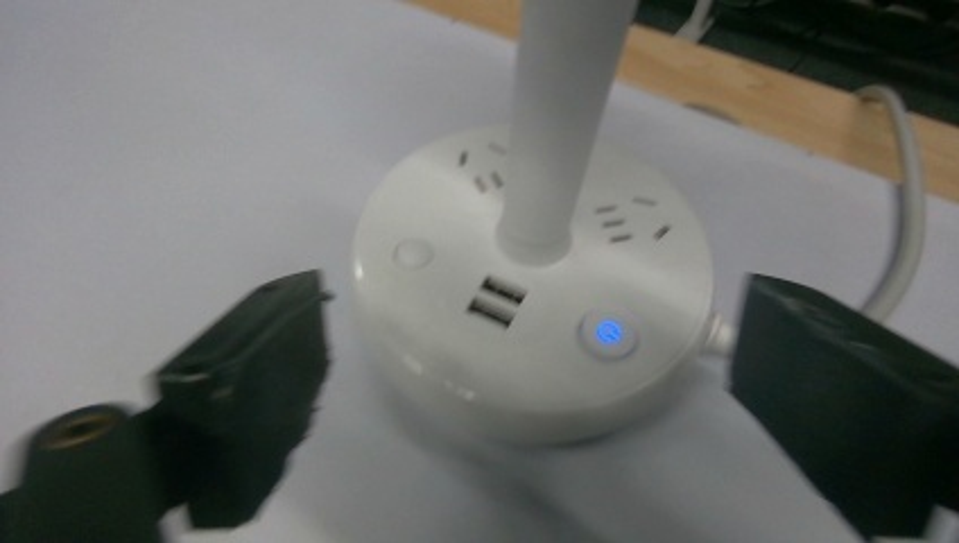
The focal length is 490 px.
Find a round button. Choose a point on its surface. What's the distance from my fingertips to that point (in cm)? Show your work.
Where the fingertips would meet: at (517, 309), depth: about 11.2 cm
Round button: at (607, 329), depth: about 13.8 cm
Forward = object depth - fingertip depth = 13.8 - 11.2 = 2.6 cm
Right of the fingertips: about 2.7 cm
Down from the fingertips: about 0.8 cm
Straight-line distance = sqrt(forward^2 + right^2 + down^2) = sqrt(2.6^2 + 2.7^2 + 0.8^2) = 3.8 cm
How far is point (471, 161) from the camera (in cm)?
17.6
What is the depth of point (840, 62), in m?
1.412
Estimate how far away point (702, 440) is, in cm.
15.0
